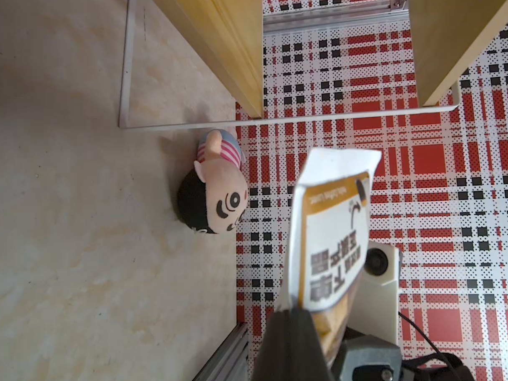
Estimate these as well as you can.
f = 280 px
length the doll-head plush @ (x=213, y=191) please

Estimated 15.5 cm.

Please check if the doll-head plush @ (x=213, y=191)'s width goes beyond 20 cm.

no

